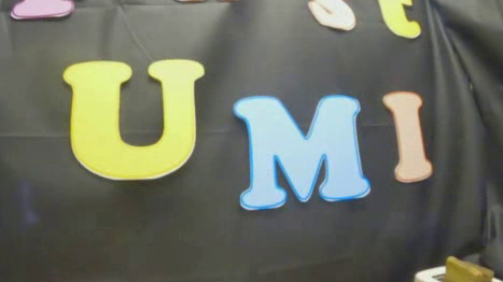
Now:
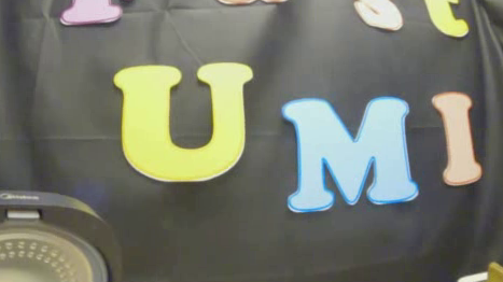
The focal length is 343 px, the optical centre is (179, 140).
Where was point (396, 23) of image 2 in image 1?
[349, 23]
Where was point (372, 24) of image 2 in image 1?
[325, 23]
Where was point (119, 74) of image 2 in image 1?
[68, 70]
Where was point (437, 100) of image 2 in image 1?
[388, 99]
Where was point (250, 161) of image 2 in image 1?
[201, 159]
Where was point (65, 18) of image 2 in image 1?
[15, 12]
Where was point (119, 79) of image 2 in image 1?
[68, 74]
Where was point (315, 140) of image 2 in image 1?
[266, 137]
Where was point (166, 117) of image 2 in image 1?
[116, 114]
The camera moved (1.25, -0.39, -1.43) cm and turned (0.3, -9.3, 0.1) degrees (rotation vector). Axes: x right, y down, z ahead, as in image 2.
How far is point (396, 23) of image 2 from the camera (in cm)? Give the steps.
In image 1: (349, 23)
Lens distortion: too large to triangulate
Depth by eye ≈ 90.8 cm
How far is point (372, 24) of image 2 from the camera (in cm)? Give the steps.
In image 1: (325, 23)
Lens distortion: too large to triangulate
Depth by eye ≈ 91.3 cm
